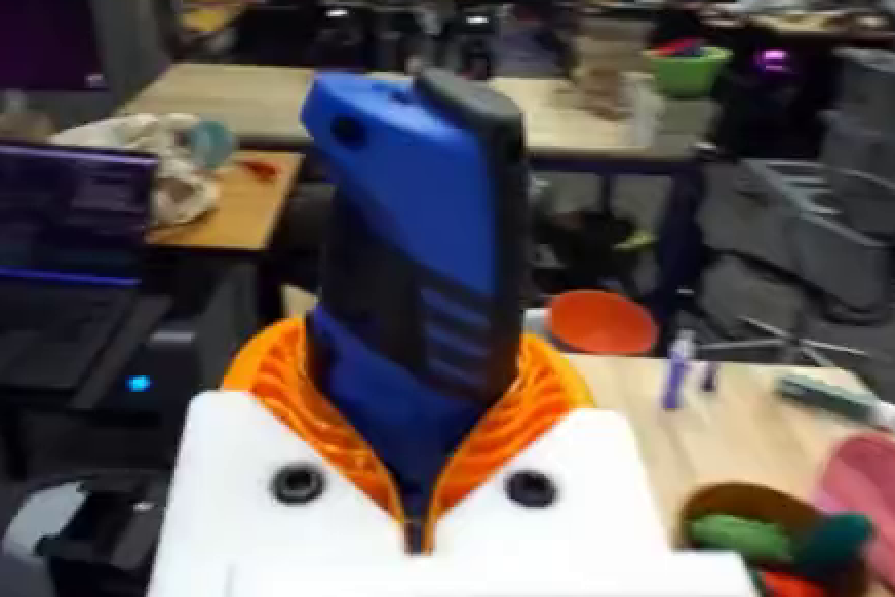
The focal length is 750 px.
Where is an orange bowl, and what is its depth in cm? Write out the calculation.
Position in the image: (600, 323)
Edges: (549, 315), (655, 330)
Size in the image = √((655 − 549)² + (330 − 315)²) = 107 px
Physical size ≈ 15.1 cm
Distance from the camera = focal length × physical size ÷ size in the image = 750 × 15.1 ÷ 107 = 105.8 cm
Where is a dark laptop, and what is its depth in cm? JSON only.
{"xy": [7, 306], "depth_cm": 90.9}
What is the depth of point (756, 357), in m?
2.36
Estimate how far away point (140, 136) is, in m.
1.51
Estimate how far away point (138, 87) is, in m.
2.66
